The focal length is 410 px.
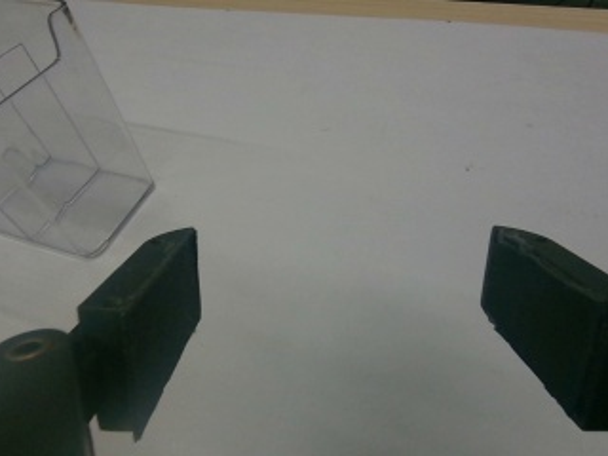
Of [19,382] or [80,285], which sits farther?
[80,285]

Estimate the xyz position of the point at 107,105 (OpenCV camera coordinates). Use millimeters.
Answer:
(-92, -57, 192)

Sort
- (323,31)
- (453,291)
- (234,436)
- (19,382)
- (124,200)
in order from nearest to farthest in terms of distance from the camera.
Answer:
1. (19,382)
2. (234,436)
3. (453,291)
4. (124,200)
5. (323,31)

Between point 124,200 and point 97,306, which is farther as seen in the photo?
point 124,200

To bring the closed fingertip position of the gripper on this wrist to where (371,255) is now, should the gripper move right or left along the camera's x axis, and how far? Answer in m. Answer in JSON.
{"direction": "right", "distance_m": 0.023}

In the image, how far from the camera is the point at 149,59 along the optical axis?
1.109ft

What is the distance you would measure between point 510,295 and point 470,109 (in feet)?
0.657

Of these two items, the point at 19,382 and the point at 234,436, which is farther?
the point at 234,436

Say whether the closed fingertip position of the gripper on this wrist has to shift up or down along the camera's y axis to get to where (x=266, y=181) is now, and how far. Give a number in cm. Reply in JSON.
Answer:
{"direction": "up", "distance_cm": 3.3}

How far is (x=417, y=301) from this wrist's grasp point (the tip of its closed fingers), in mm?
81

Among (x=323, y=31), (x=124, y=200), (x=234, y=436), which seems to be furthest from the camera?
(x=323, y=31)

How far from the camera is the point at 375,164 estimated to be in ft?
0.768

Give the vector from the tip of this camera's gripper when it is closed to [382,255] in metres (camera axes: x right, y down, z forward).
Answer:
(0.029, 0.007, 0.083)

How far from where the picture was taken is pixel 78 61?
17.1 centimetres

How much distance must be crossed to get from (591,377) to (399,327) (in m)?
0.107

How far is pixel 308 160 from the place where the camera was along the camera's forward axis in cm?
24.2

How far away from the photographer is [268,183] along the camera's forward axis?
0.232 m

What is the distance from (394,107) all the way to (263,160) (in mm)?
93

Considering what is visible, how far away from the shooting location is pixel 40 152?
0.542ft

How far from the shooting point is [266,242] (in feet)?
0.676

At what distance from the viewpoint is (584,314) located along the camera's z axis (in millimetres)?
68

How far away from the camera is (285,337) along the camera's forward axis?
0.568 ft

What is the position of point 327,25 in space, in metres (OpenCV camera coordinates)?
(0.020, -0.169, 0.343)

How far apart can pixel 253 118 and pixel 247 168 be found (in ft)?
0.158

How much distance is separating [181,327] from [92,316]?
0.024 meters

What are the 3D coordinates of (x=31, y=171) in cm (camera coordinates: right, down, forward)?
(-10.9, -2.2, 16.4)

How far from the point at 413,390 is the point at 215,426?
0.246 ft
